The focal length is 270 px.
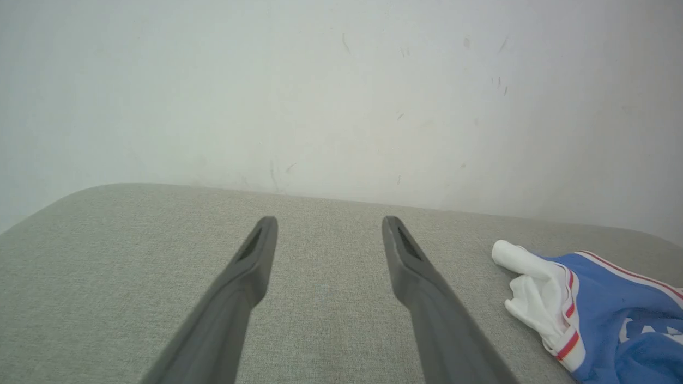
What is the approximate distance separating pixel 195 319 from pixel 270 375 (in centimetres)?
15.3

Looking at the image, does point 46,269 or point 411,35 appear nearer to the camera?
point 46,269

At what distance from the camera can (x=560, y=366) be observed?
0.683 ft

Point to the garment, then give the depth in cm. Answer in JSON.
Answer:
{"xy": [625, 328], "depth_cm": 21.5}

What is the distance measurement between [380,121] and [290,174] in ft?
0.679

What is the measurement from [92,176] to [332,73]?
54.0 cm

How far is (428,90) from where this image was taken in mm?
475

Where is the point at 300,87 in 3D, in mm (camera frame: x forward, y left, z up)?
(469, 72, 184)

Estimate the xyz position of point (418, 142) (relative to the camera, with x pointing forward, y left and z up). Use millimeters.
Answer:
(522, -149, 96)

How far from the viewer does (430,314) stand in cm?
6.8

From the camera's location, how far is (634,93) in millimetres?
480

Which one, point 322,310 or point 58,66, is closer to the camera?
point 322,310

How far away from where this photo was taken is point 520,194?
0.586 metres

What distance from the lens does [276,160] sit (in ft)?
1.763

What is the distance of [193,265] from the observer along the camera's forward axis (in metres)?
0.258

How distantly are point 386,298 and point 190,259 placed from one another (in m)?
0.192

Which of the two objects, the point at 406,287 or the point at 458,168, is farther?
the point at 458,168

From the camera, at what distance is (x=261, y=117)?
0.493m
